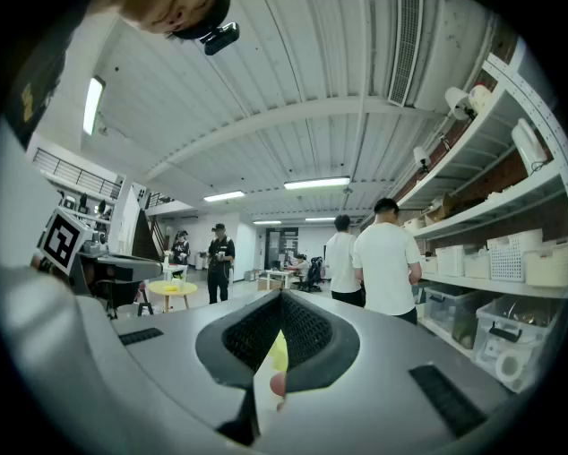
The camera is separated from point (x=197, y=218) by 5.6 m.
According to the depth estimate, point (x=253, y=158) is 2.3 m from the camera.
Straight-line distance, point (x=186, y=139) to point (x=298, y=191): 2.7 m.
